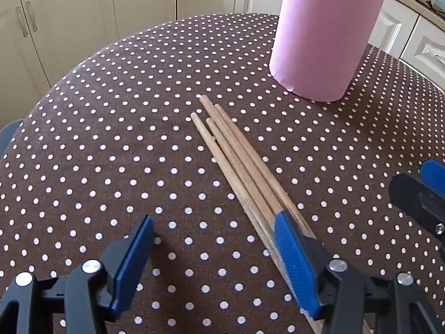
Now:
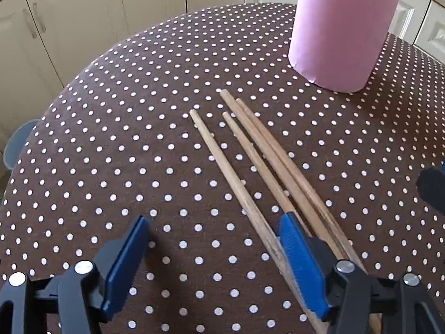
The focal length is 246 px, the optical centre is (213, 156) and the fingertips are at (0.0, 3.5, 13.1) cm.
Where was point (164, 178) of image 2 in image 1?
[142, 177]
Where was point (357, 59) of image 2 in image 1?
[335, 69]
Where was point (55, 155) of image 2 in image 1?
[40, 151]
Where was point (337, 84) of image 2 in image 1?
[315, 94]
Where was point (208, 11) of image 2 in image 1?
[195, 19]
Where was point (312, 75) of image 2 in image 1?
[291, 84]
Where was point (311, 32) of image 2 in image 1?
[291, 42]
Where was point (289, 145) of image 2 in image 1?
[264, 150]
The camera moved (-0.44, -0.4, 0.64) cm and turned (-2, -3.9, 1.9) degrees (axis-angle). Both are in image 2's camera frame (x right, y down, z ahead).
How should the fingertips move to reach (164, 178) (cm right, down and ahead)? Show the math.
Same point in image 1: (142, 177)
Lens distortion: small
With the camera's turn undone = (142, 177) rotated by (2, 3.9, -1.9) degrees = (161, 170)
Parallax in y = 170 - 178 = -8 px, too small to triangulate
Estimated depth ~ 13.9 cm
Right of the camera = (x - centre x) * depth / focal length = (164 - 213) * 13.9 / 246 = -2.8 cm
Down from the camera = (y - centre y) * depth / focal length = (178 - 156) * 13.9 / 246 = 1.2 cm
From the fingertips = (right, down, depth) - fingertips = (-2.8, 1.2, 13.9) - (0.0, 3.5, 13.1) = (-2.8, -2.3, 0.8) cm
If I closed now, would that point be between the fingertips? no
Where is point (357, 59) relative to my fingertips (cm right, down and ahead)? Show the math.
Same point in image 1: (335, 69)
Lens distortion: too large to triangulate
Estimated depth ~ 15.4 cm
Right of the camera ~ 11.0 cm
Down from the camera ~ -7.4 cm
From the fingertips = (right, down, depth) - fingertips = (11.0, -7.4, 15.4) - (0.0, 3.5, 13.1) = (11.0, -10.9, 2.3) cm
If I closed now, would that point be between the fingertips? no
